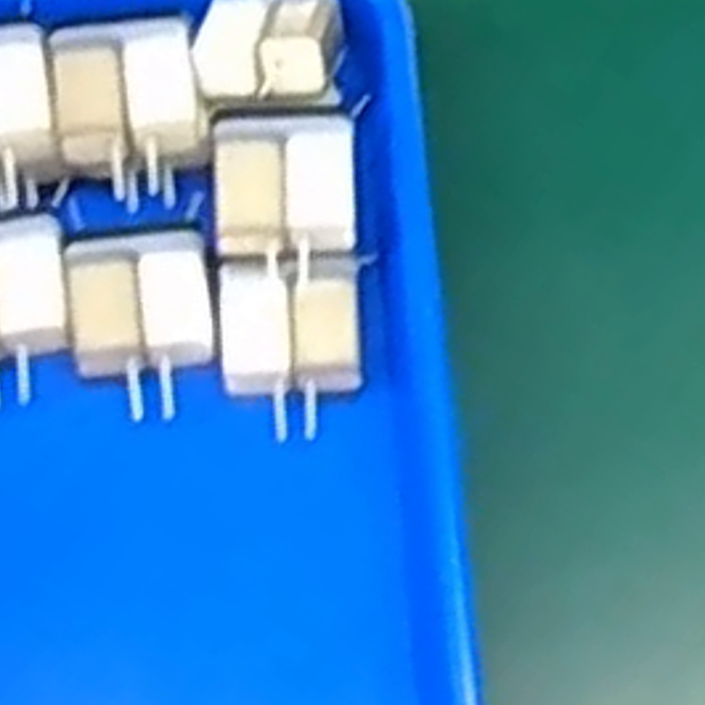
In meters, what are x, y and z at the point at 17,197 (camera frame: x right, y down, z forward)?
(-0.115, -0.053, 0.575)

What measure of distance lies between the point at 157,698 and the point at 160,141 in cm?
18.9

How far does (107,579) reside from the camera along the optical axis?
1.796 feet

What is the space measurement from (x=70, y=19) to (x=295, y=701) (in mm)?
252

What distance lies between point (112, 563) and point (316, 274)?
11.9 cm

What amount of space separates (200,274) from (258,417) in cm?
5.4

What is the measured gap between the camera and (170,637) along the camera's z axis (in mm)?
540

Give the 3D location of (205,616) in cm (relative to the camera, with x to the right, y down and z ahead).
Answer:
(-4.9, 8.8, 54.1)

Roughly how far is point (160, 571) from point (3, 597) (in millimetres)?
51

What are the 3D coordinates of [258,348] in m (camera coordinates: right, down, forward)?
(-0.032, -0.001, 0.552)

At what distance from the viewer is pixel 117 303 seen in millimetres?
558

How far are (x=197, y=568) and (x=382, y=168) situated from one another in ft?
0.510

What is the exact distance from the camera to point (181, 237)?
1.864 ft

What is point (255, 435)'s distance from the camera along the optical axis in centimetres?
55.0

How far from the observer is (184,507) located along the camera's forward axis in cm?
55.1

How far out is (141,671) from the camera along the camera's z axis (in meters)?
0.537

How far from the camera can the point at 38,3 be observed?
59.0cm

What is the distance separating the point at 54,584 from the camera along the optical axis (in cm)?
54.6
